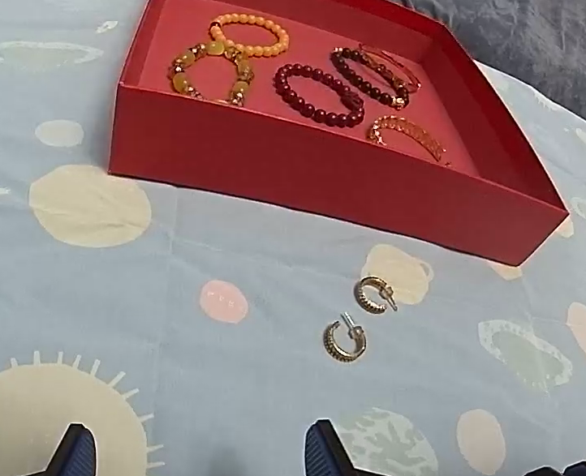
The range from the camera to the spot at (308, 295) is 211 mm.
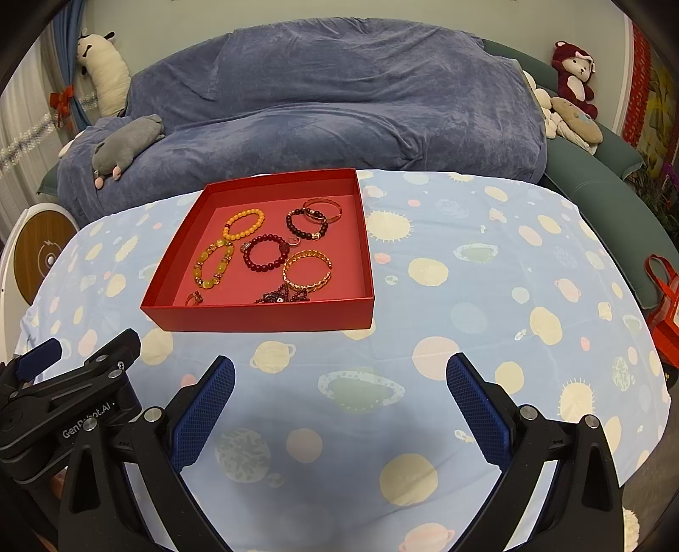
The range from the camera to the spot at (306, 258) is 315 mm.
